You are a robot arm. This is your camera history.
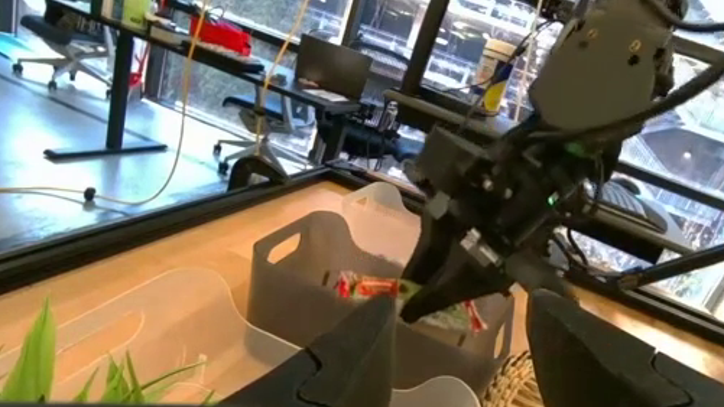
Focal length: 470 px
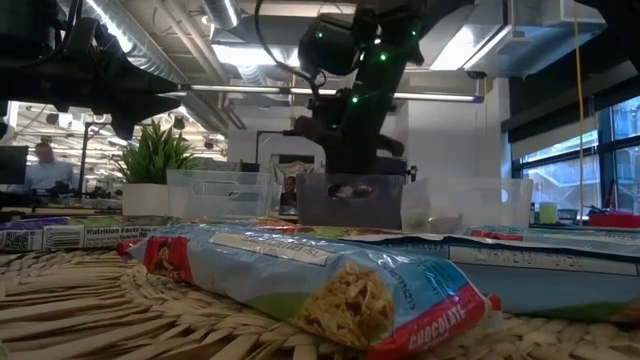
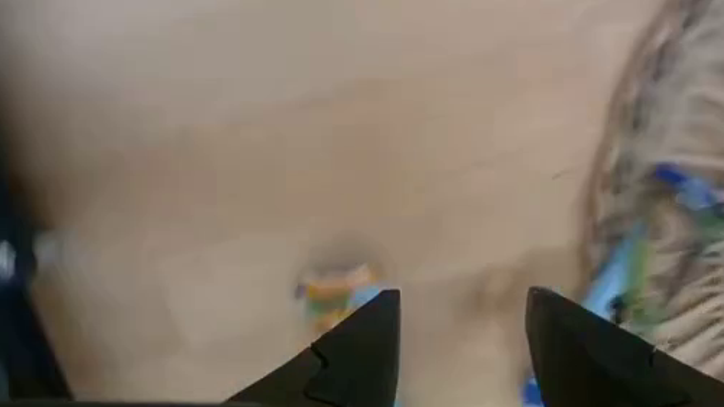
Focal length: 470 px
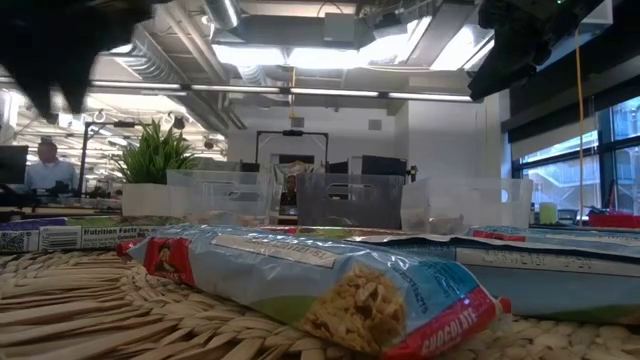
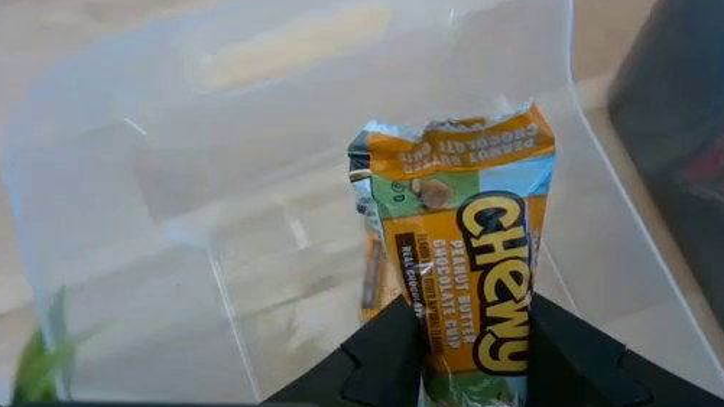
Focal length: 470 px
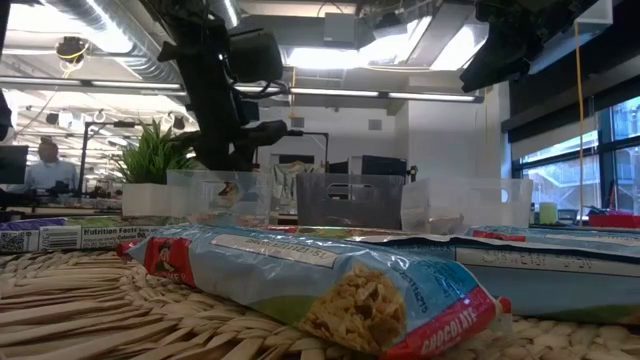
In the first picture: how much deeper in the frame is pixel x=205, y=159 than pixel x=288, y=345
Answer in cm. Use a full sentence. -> Behind pixel x=288, y=345, at a greater camera distance, sits pixel x=205, y=159, by 316.1 centimetres.
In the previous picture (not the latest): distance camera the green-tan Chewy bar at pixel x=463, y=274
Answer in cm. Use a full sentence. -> The distance from the camera to the green-tan Chewy bar at pixel x=463, y=274 comes out to 8.6 centimetres.
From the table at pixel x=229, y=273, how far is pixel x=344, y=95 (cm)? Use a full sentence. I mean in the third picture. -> The table at pixel x=229, y=273 and pixel x=344, y=95 sit about 9.6 centimetres from each other.
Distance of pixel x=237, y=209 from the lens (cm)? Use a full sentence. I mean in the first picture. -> From where the picture was taken, pixel x=237, y=209 is about 58.9 centimetres away.
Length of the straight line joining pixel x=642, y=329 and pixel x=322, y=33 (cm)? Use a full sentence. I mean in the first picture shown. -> Pixel x=322, y=33 lies at a distance from pixel x=642, y=329 of about 342.5 centimetres.
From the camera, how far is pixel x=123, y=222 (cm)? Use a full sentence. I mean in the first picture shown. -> From the look of it, pixel x=123, y=222 is 44.6 centimetres from the camera.
